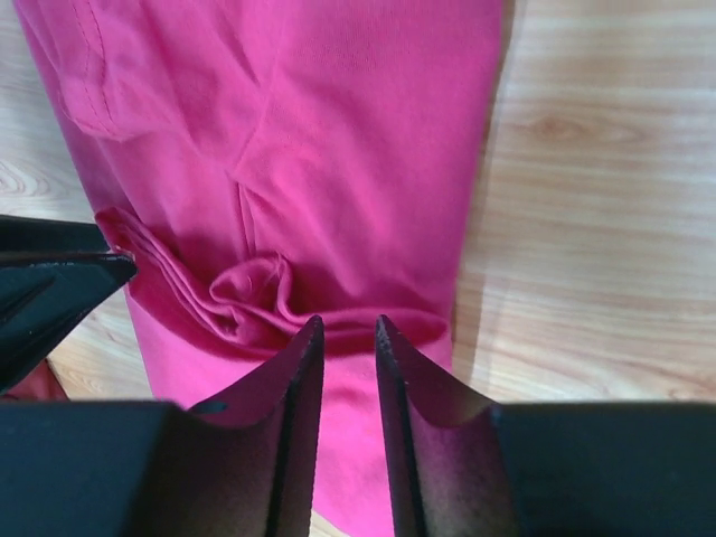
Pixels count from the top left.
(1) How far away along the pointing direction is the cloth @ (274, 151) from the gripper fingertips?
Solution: Approx. 4.5 centimeters.
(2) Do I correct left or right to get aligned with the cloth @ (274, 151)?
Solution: Left.
